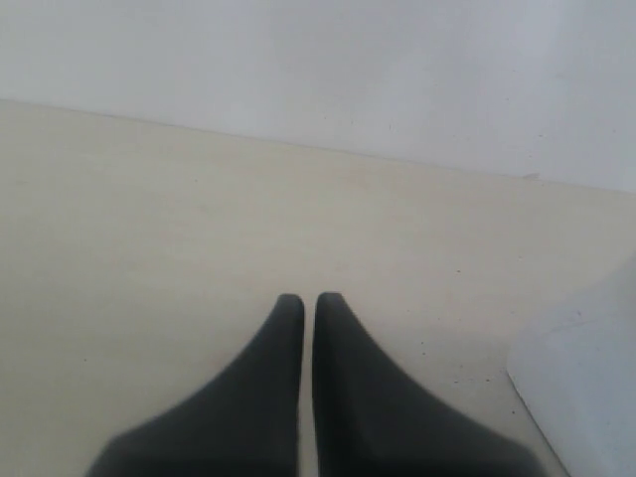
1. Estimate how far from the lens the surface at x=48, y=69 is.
61.6 cm
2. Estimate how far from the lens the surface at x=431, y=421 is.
6.4 cm
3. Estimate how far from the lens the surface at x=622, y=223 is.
64.2 cm
